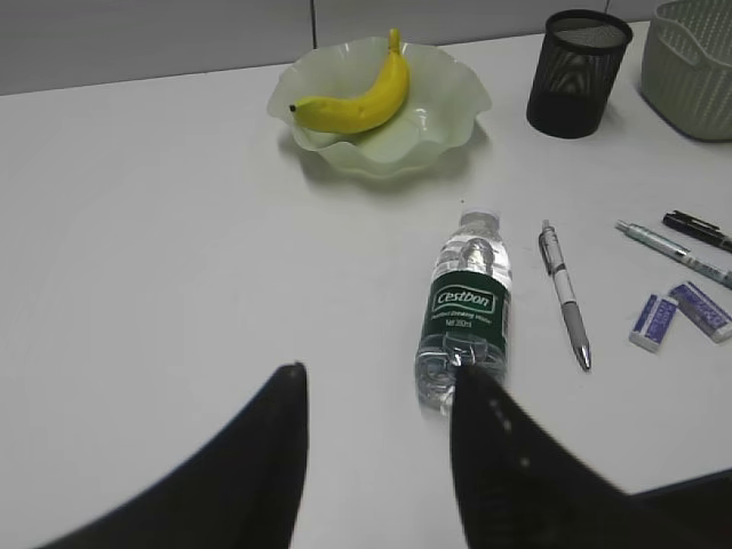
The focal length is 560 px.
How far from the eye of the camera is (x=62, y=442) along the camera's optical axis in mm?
370

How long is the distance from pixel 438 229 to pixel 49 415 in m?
0.329

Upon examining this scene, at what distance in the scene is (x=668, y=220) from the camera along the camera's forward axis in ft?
1.637

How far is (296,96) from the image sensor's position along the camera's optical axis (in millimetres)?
587

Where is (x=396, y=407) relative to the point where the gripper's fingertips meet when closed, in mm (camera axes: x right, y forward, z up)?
(18, 265, -71)

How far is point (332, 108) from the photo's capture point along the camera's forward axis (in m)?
0.532

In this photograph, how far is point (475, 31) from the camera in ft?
2.401

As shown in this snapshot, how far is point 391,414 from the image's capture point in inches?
15.02

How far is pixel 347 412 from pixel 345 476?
4.3 centimetres

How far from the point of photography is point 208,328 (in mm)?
430

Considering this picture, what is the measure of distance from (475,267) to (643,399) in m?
0.145

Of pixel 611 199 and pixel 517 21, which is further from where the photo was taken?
pixel 517 21

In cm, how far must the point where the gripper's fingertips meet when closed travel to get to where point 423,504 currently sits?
25.3

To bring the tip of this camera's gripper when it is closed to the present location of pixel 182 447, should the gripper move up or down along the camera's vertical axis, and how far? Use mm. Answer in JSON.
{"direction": "down", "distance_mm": 91}

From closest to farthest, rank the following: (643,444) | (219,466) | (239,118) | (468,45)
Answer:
1. (219,466)
2. (643,444)
3. (239,118)
4. (468,45)

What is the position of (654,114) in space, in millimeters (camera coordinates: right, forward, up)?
(316, 621, 150)

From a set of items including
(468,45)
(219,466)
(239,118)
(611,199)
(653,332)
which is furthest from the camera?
(468,45)

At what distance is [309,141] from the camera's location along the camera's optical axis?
0.534 m

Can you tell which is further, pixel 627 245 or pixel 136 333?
pixel 627 245

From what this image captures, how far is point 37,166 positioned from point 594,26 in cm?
57.1

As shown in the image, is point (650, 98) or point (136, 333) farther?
point (650, 98)

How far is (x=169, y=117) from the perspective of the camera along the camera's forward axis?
622 millimetres

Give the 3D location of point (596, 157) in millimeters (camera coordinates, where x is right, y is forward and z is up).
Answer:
(232, 570, 96)

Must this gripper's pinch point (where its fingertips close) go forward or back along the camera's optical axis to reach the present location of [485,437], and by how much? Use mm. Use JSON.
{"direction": "back", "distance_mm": 29}

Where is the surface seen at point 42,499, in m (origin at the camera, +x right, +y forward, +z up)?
(-0.197, 0.345, -0.150)

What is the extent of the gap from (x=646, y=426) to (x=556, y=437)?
0.062m

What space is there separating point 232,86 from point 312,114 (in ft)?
0.645
